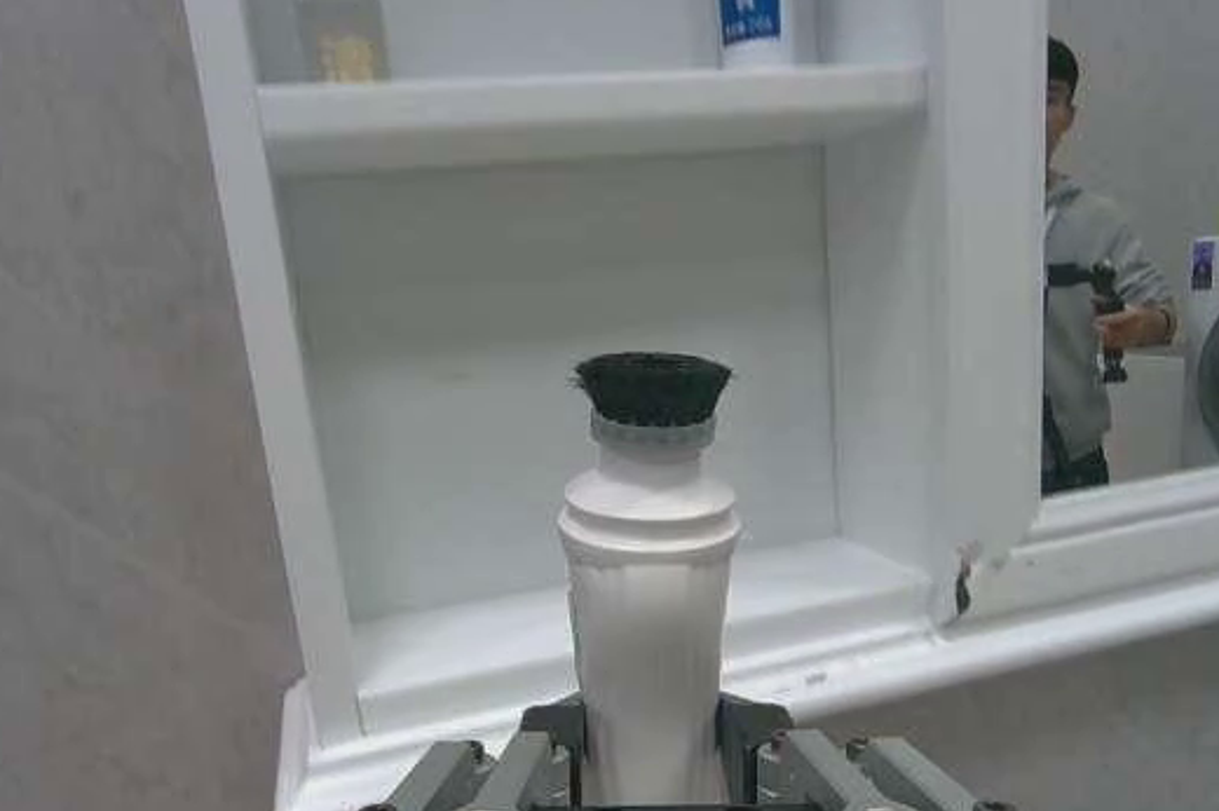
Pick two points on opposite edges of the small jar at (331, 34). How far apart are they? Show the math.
Actual size ≈ 3.2 cm
Opposite edges: (301, 37), (383, 29)
Apparent size = √((383 - 301)² + (37 - 29)²) = 82 px
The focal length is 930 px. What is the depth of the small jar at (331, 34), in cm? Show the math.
Depth = focal length · actual size / apparent size = 930 · 3.2 / 82 = 36.3 cm
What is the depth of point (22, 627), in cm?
41.4
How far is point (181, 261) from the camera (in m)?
0.404
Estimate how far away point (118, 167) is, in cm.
39.0
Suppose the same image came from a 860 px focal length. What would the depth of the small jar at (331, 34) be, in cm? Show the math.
Depth = focal length · actual size / apparent size = 860 · 3.2 / 82 = 33.6 cm
